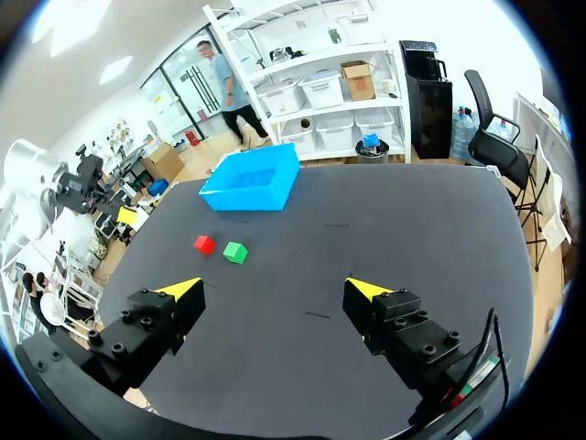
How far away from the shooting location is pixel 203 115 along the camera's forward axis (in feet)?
11.741

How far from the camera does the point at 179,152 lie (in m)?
3.950

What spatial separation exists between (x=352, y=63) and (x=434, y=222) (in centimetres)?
132.9

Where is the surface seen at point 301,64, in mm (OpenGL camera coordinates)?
(175, 1344, -1354)

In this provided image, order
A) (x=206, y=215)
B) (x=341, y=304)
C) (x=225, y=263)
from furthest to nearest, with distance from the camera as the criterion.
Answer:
1. (x=206, y=215)
2. (x=225, y=263)
3. (x=341, y=304)

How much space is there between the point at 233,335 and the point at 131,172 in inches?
164.89

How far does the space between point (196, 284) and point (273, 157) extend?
451 mm

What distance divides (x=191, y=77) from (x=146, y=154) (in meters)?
1.821

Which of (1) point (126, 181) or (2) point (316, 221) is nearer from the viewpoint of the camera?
(2) point (316, 221)

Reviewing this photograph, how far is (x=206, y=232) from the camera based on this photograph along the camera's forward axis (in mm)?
464

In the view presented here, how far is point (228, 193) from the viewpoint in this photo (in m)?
0.425

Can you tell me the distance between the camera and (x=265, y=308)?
0.917 ft

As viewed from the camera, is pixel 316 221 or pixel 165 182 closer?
pixel 316 221

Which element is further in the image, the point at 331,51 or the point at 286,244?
the point at 331,51

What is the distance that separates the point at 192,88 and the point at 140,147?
1663 mm

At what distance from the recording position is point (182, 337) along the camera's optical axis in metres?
0.070

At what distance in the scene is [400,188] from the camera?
33.1 centimetres

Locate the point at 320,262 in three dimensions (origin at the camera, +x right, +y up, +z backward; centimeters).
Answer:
(6.1, -7.8, -30.0)

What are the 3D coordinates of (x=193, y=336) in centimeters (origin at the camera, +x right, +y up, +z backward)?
(-16.3, -22.7, -27.8)

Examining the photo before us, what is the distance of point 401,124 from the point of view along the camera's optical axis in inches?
48.42

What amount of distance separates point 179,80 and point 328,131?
147.81 inches

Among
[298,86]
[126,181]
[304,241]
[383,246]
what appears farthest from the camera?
[126,181]

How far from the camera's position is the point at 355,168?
1.374ft
